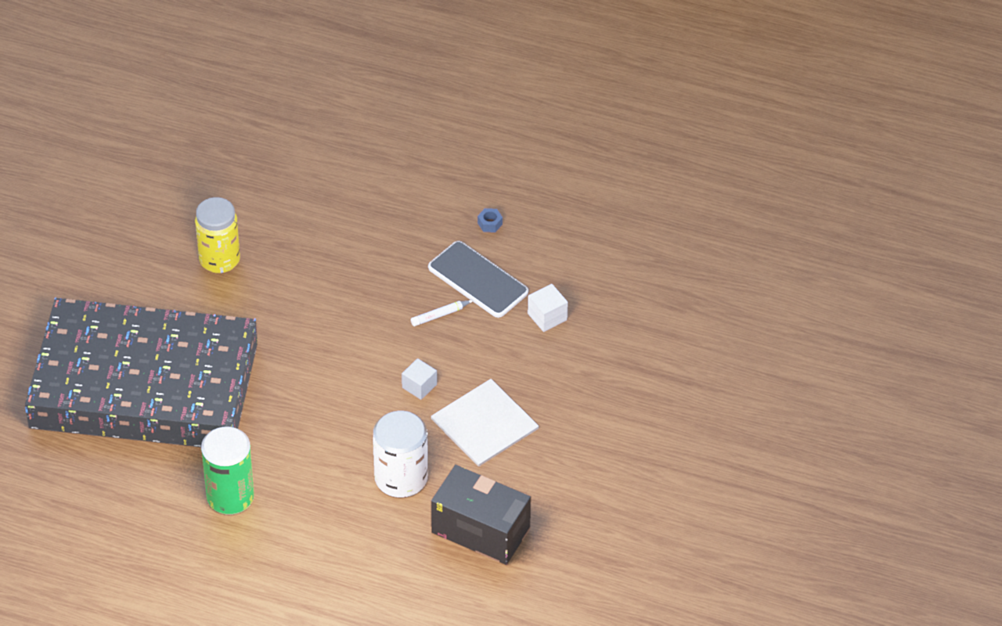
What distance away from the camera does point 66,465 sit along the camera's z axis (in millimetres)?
4667

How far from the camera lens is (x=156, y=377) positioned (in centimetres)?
469.6

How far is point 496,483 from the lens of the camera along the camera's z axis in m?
4.557

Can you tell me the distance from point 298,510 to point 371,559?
5.19 inches

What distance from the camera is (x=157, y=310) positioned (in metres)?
4.774

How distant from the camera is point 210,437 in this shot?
454.6cm

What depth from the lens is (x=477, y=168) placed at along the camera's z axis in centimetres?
502.9

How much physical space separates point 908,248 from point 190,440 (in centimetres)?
110.9

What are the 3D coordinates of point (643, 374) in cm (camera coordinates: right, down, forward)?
(20.5, 8.8, 477.8)

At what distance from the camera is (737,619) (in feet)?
14.793

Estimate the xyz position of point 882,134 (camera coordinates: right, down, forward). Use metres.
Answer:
(0.584, -0.272, 5.079)

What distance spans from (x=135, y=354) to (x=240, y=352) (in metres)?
0.149

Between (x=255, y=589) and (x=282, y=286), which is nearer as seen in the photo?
(x=255, y=589)

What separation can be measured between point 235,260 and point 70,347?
30.0 centimetres

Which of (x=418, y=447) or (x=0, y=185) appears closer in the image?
(x=418, y=447)

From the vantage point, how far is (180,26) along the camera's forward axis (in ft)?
17.110
